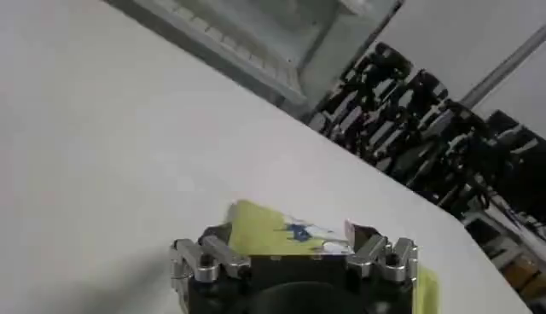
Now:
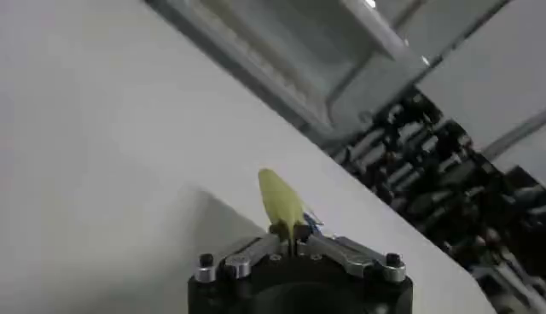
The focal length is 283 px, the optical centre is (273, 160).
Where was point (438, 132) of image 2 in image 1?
[412, 85]
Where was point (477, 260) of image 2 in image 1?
[466, 206]
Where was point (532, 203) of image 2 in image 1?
[514, 144]
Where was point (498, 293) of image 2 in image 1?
[492, 237]
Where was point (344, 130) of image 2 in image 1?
[316, 96]
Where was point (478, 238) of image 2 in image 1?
[465, 185]
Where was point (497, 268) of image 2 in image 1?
[487, 211]
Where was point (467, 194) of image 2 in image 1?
[449, 144]
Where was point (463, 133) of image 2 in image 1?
[437, 83]
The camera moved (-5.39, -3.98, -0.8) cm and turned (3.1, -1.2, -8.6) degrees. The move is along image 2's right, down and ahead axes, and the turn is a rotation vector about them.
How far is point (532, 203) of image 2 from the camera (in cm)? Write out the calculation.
In image 1: (514, 144)
Lens distortion: small
With the camera's turn undone = (514, 144) rotated by (-3.1, 1.2, 8.6) degrees = (523, 197)
Shift in x = 523 − 532 = -9 px, too small to triangulate
Depth by eye ≈ 159.0 cm
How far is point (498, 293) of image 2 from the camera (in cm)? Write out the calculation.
In image 1: (492, 237)
Lens distortion: small
With the camera's turn undone = (492, 237) rotated by (-3.1, 1.2, 8.6) degrees = (490, 289)
Shift in x = 490 − 498 = -8 px, too small to triangulate
Depth by eye ≈ 167.5 cm
